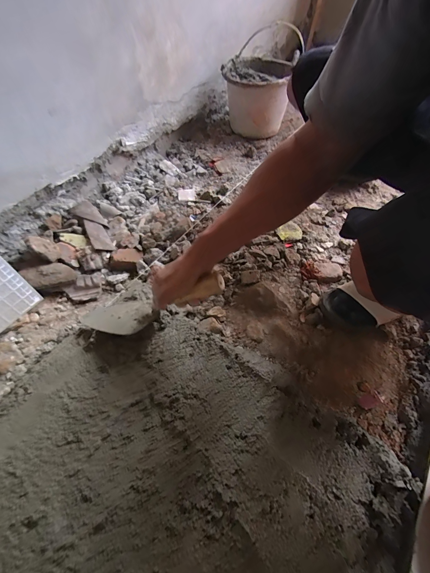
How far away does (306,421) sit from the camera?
432mm

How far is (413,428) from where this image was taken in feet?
1.43

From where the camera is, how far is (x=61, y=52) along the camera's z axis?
551 mm

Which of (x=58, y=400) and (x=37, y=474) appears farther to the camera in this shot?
(x=58, y=400)

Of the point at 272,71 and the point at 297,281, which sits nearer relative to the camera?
the point at 297,281

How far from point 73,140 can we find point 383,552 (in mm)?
974

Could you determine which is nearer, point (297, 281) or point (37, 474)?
point (37, 474)

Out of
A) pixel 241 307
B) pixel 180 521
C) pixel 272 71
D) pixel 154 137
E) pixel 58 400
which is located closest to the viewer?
pixel 180 521

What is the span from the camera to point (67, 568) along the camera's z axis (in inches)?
13.03

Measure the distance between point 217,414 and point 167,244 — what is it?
17.19 inches

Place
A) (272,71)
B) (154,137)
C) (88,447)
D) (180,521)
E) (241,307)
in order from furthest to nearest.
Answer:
(272,71)
(154,137)
(241,307)
(88,447)
(180,521)

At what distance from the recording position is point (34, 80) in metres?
0.55

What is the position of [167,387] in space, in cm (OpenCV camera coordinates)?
(-8.1, 17.3, 45.8)

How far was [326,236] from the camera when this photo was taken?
69.0 cm

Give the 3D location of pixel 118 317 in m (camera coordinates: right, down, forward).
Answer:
(-0.185, 0.059, 0.511)

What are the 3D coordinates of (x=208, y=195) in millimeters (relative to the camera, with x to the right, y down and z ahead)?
(-19, -273, 803)

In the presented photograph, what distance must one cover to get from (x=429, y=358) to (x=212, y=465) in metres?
0.44

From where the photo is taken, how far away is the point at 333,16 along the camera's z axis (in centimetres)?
121.1

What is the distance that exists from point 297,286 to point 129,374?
1.298 feet

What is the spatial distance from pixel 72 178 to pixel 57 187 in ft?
0.15

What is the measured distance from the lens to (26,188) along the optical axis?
647 mm

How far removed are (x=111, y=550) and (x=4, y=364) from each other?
37.1cm

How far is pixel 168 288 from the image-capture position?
40.6cm
